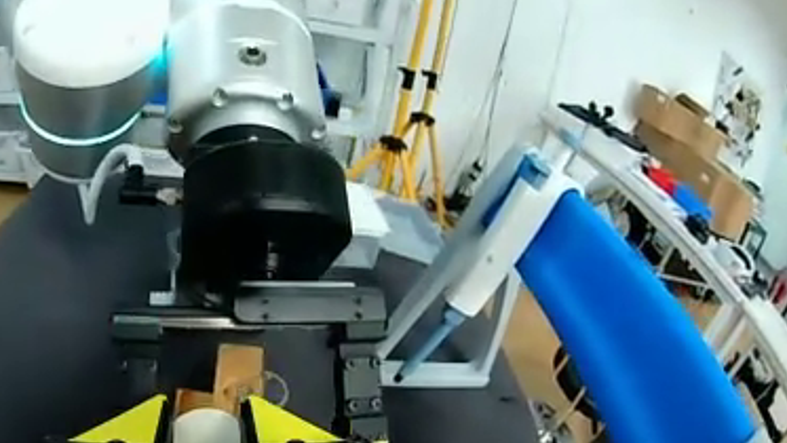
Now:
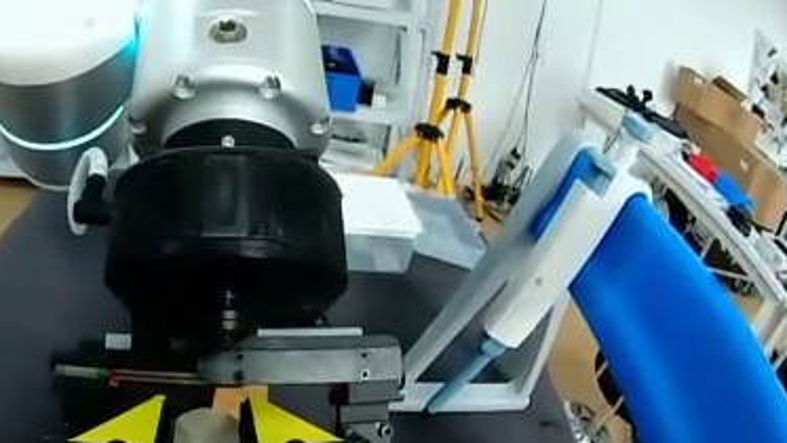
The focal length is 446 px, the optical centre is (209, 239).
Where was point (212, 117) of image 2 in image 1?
[239, 122]
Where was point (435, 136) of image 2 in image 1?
[399, 148]
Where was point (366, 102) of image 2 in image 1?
[333, 114]
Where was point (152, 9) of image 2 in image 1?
[183, 32]
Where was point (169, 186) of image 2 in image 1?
[239, 162]
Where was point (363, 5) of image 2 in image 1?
[334, 21]
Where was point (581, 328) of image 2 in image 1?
[537, 323]
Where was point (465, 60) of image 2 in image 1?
[430, 75]
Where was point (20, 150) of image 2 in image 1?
[47, 146]
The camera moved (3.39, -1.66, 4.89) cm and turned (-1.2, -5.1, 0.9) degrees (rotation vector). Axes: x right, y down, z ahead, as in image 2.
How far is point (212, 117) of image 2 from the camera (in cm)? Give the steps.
Match in image 1: (239, 122)
Lens distortion: small
Without the rotation = (239, 122) rotated by (1.2, 5.1, -0.9) degrees = (278, 110)
Disparity in x = 278 − 212 = 66 px
Pixels from centre = 278 − 209 = 69 px
Depth = (focal length × move right − pixels from centre × move ahead) ÷ disparity = (446 × 3.39 − 69 × 4.89) ÷ 66 = (1511.94 − 337.41) ÷ 66 = 1174.53 ÷ 66 = 17.8 cm
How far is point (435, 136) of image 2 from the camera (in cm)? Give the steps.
Match in image 1: (399, 148)
Lens distortion: too large to triangulate
Estimated depth ≈ 150.1 cm
